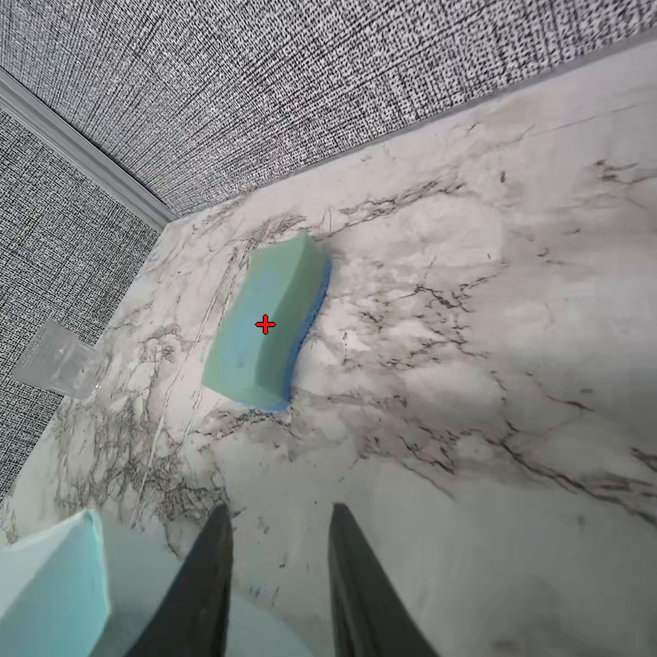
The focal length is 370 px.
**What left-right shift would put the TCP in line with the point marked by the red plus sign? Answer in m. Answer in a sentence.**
Measured sideways from the fingers, the position of the point marked by the red plus sign is 0.007 metres left.

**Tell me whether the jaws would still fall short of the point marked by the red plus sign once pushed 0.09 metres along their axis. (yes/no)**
Yes

